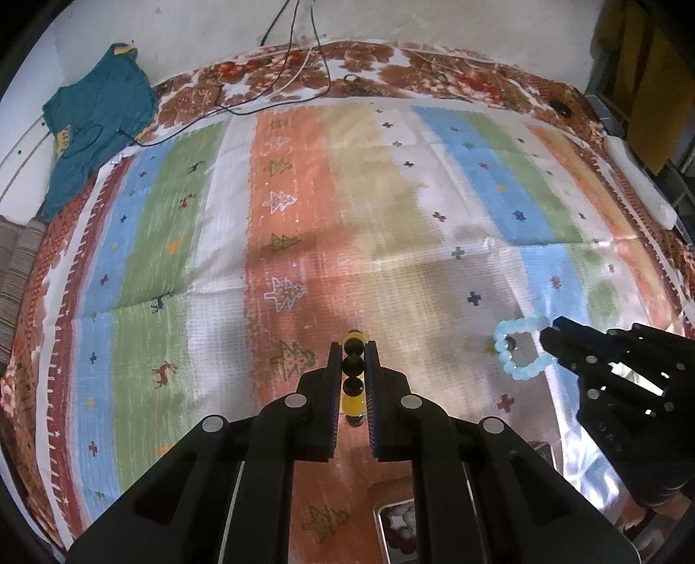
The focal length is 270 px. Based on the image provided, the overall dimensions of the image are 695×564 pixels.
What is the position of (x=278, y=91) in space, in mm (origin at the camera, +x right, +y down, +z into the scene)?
(-170, -449, 476)

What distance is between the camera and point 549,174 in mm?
401

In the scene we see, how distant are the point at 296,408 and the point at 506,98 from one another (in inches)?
35.39

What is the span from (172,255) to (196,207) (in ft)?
0.265

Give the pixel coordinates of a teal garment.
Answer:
(95, 129)

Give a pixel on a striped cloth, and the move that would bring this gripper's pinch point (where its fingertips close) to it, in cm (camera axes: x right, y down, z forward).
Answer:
(303, 208), offset (-5.9, -13.0, 18.2)

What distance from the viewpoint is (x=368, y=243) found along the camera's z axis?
0.290 m

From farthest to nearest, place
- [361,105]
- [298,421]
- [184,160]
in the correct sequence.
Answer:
[361,105] > [184,160] > [298,421]

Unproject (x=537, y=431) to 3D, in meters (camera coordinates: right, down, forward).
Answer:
(0.187, 0.147, 0.191)

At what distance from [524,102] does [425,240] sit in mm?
743

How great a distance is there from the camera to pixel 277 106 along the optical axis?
440 millimetres

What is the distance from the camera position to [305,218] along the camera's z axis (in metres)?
0.306

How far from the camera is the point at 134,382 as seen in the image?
0.199 m

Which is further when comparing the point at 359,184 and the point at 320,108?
the point at 320,108

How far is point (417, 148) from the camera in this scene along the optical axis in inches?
15.14

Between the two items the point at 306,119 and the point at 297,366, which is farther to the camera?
the point at 306,119

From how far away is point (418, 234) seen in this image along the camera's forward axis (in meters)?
0.295

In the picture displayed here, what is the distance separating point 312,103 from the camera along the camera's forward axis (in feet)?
1.480

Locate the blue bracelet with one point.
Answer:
(516,347)

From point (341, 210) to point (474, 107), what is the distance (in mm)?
516
